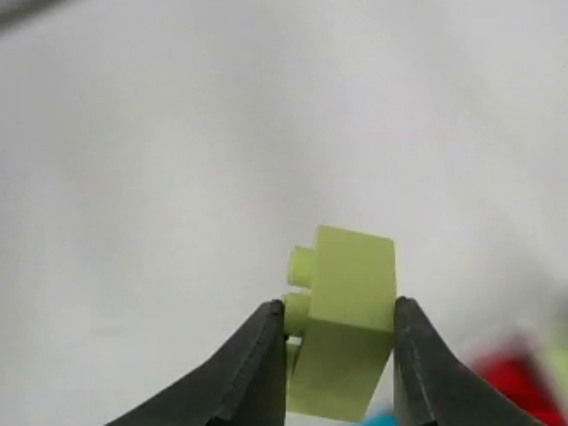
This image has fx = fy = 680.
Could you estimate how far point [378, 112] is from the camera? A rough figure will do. Point [378, 112] sits about 44 cm away.
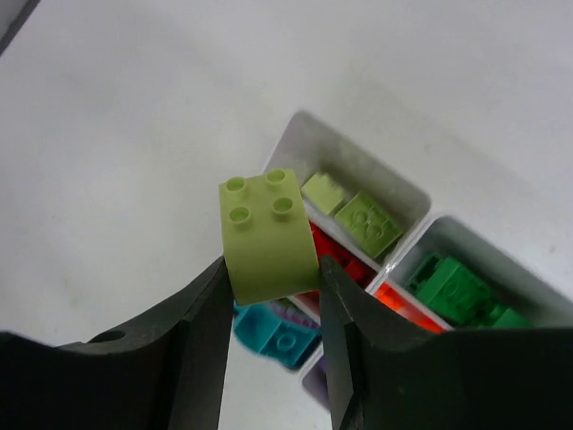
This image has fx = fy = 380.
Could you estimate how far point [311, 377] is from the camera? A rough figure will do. Point [311, 377] sits about 26 cm away.
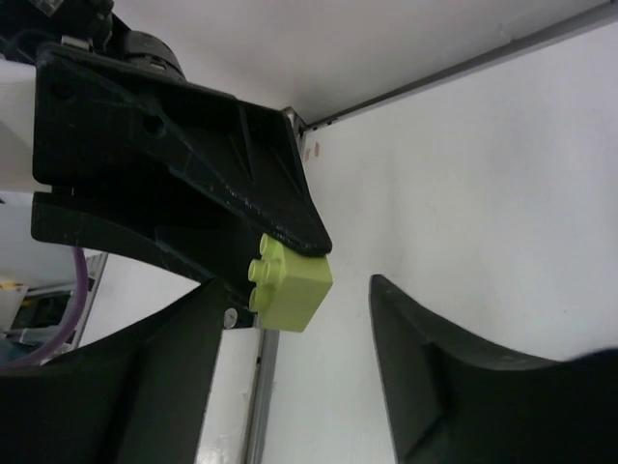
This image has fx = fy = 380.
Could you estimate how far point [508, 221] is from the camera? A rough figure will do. Point [508, 221] sits about 41 cm away.
